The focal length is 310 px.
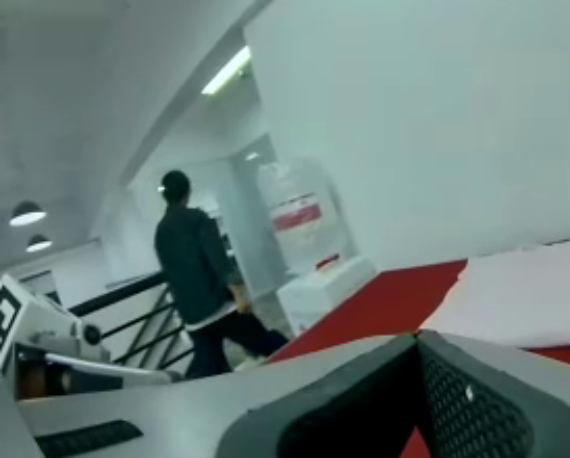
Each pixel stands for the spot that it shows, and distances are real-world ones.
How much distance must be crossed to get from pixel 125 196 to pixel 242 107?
7.010 feet

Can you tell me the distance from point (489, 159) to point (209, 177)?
171.63 inches

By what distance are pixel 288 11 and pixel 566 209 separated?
1.422 m

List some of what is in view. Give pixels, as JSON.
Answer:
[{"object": "person", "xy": [198, 257]}]

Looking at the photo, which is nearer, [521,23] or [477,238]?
[521,23]

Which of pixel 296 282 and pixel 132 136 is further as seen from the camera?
pixel 132 136

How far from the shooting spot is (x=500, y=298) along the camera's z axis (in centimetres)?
59.3

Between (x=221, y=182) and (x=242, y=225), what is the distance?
2.280ft

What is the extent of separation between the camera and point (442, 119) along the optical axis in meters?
0.884

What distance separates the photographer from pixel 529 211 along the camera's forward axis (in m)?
0.742

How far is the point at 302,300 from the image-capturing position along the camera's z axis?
1225 millimetres

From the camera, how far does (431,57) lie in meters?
0.846

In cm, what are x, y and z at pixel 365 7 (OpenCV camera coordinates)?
(24.1, -82.6, 98.5)

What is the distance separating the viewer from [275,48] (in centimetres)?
141.3

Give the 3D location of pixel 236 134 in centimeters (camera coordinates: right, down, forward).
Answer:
(-71.8, -128.2, 445.2)

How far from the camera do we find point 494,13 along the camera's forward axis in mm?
646

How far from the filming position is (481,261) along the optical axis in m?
0.828

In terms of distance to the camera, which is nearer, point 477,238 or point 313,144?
point 477,238
